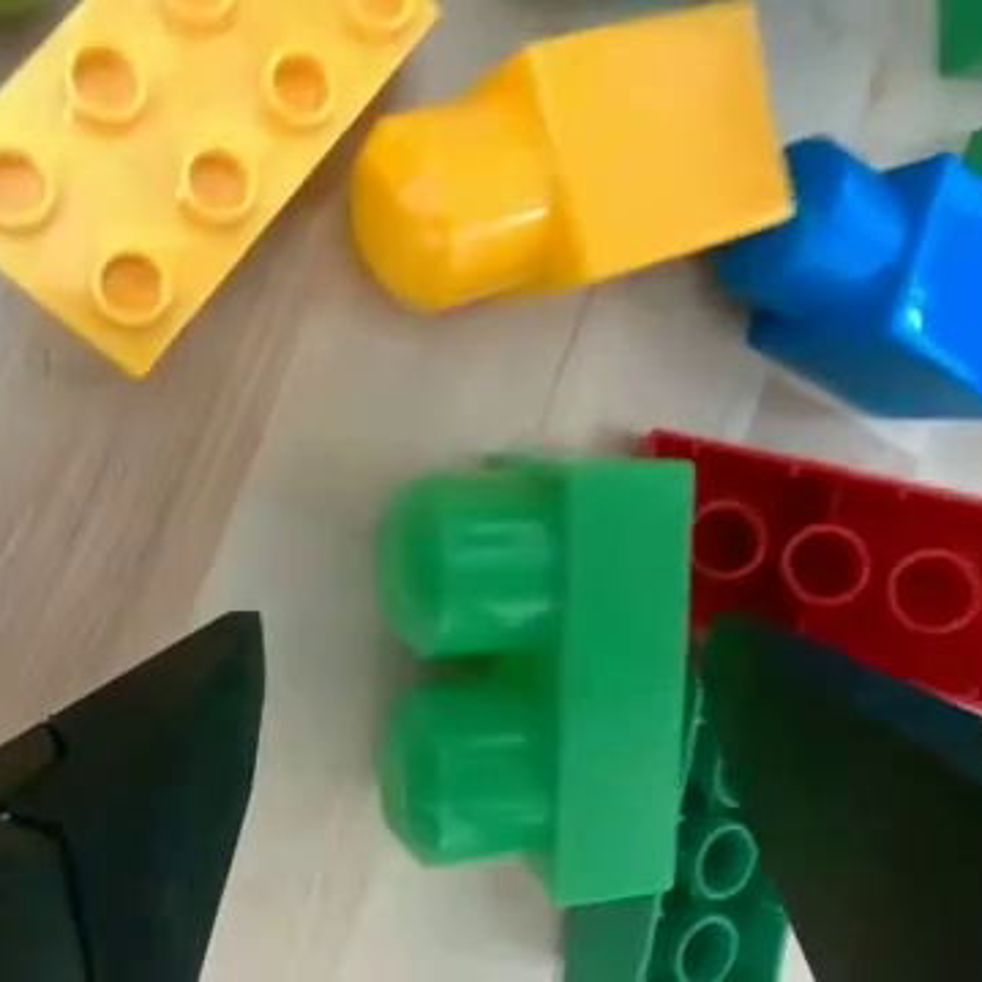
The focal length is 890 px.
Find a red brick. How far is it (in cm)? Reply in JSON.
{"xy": [860, 557], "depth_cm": 14.1}
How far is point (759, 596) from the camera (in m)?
0.145
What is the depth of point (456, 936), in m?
0.153
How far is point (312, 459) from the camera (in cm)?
13.4
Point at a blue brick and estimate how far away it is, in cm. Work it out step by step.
Location: (906, 274)
Opposite edges: (832, 395), (968, 168)
Span in the image = √((968 − 832)² + (395 − 168)²) = 265 px
Physical span ≈ 4.4 cm
Distance = focal length × physical span / span in the image = 890 × 4.4 / 265 = 14.8 cm
